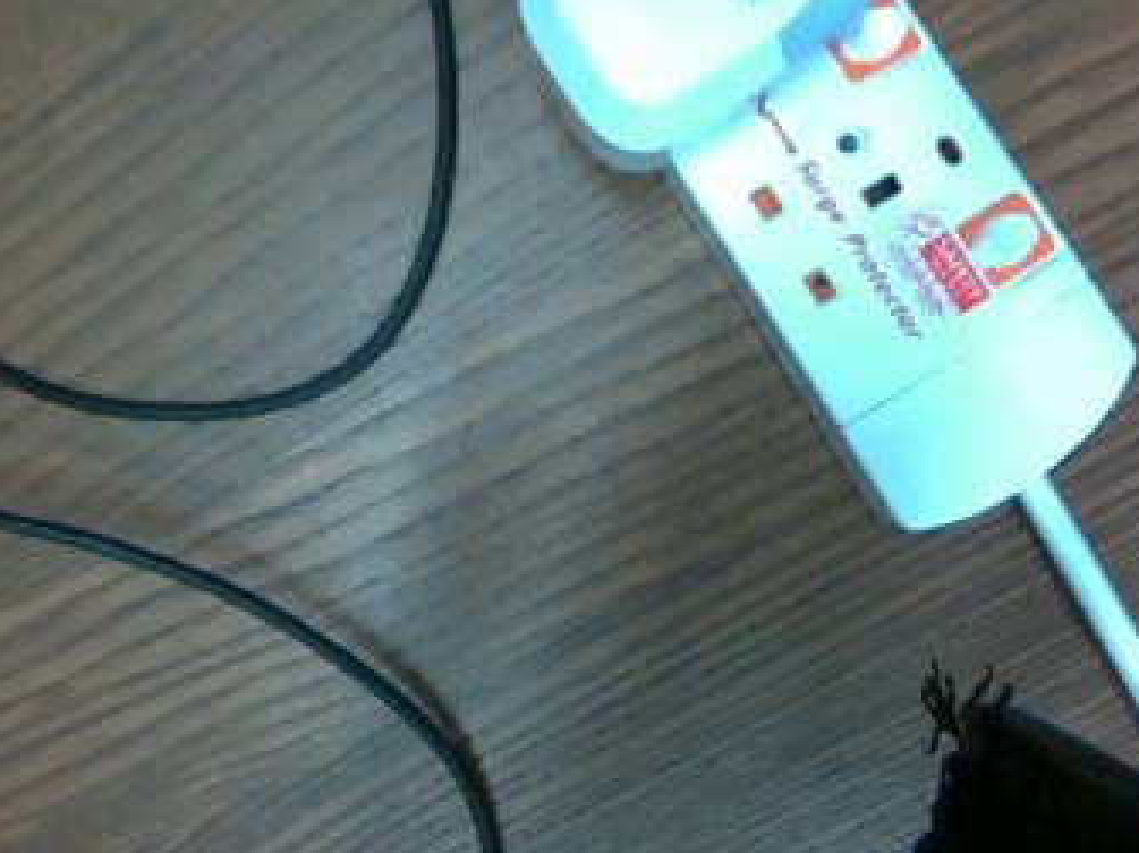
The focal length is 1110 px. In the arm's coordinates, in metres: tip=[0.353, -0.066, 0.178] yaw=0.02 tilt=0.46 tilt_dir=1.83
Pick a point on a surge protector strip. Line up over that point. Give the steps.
Surge protector strip: pixel (878, 225)
Where the gripper would land: (508, 502)
Offset right in the picture ≈ 0.083 m
Offset up in the picture ≈ 0.066 m
Picture right, in the arm's axes = (cos(yaw), sin(yaw)) = (cos(0.02), sin(0.02)) = (1.000, 0.020)
Picture up, in the arm's axes = (-sin(yaw), cos(yaw)) = (-0.020, 1.000)
Move = offset right · picture right + offset up · picture up = 0.083 · (1.000, 0.020) + 0.066 · (-0.020, 1.000) = (0.082, 0.068) m
New position = tip + move = (0.353, -0.066) + (0.082, 0.068) = (0.435, 0.002) m
Distance to move = √(0.082² + 0.068²) = 0.107 m
Lined up to begin with (within 0.02 m)? 0.107 ≥ 0.02, so no
